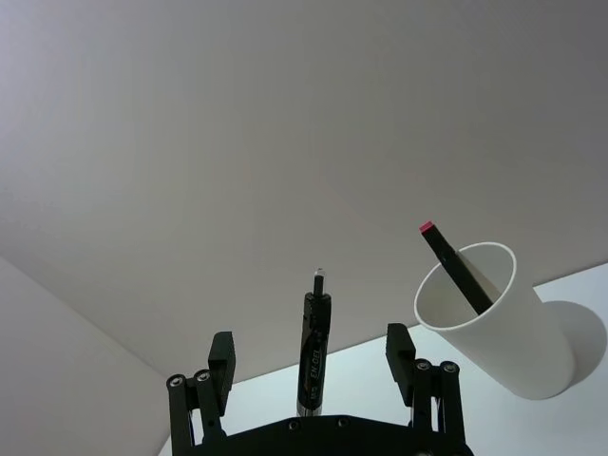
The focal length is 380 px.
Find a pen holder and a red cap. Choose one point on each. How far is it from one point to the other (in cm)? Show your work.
Pen holder: at (498, 328), depth ≈ 25.6 cm
Red cap: at (427, 227), depth ≈ 32.3 cm
Difference across the image ≈ 7.5 cm
Depth difference = 32.3 - 25.6 = 6.7 cm
Total distance = sqrt(difference across the image^2 + depth difference^2) = sqrt(7.5^2 + 6.7^2) = 10.1 cm
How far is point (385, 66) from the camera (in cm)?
30.3
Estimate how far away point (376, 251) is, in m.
0.423
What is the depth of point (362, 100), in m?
0.326
